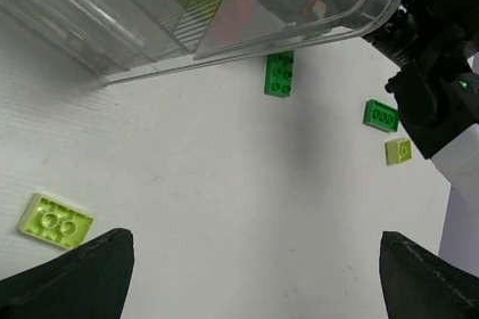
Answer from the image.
[request] If a robot cleared objects in order of distance from the camera, farthest first, would the yellow-green lego at <398, 150> be cleared before the small green brick at <49, 220>?
[reply] yes
[request] To swap the places of the small green brick at <49, 220> and the yellow-green lego at <398, 150>, which way in the image must the small green brick at <49, 220> move, right or left?
[reply] right
[request] Which direction, right or left, would the yellow-green lego at <398, 150> need to go to end up on the other side of the small green brick at <49, 220> as seen by the camera?
[reply] left
[request] Compared with the yellow-green lego at <398, 150>, does the small green brick at <49, 220> need the focus ring turned more toward minimum focus?
[reply] yes
